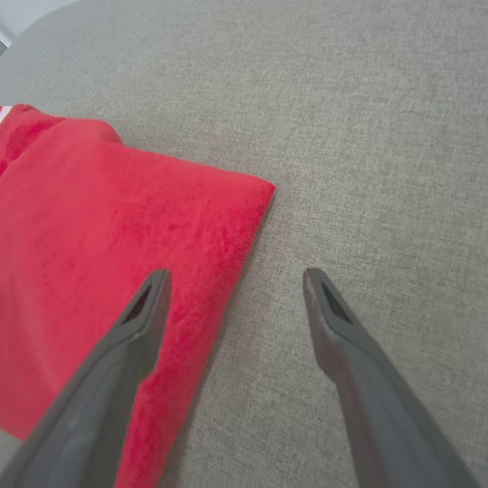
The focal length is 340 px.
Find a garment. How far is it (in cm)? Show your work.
Position in the image: (85, 251)
Opposite edges: (9, 434), (123, 145)
Size in the image = sqrt((123 - 9)^2 + (434 - 145)^2) = 311 px
Actual size ≈ 14.1 cm
Distance from the camera = focal length * actual size / size in the image = 340 * 14.1 / 311 = 15.4 cm
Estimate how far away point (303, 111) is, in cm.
17.2
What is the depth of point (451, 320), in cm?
11.3
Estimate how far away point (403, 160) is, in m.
0.140
